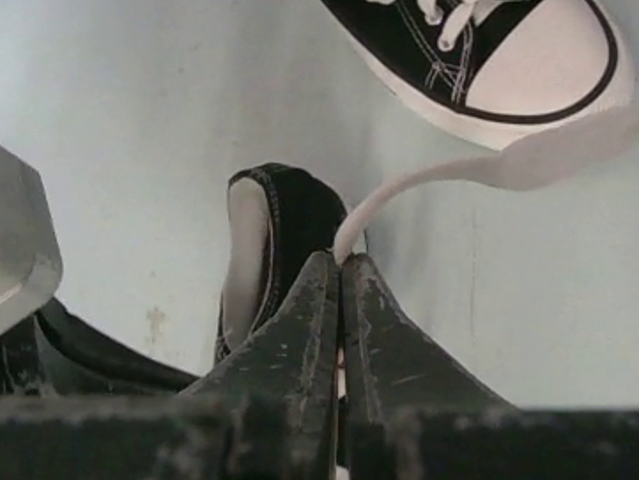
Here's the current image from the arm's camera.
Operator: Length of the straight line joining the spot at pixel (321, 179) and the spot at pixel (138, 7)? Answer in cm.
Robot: 17.8
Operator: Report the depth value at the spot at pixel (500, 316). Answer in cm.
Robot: 34.4
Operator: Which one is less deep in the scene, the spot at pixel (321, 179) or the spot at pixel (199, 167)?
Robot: spot at pixel (321, 179)
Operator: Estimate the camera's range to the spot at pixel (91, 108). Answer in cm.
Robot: 44.5
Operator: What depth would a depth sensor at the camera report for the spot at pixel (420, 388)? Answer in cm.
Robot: 8.4
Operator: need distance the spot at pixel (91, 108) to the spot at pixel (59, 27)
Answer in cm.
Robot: 6.4
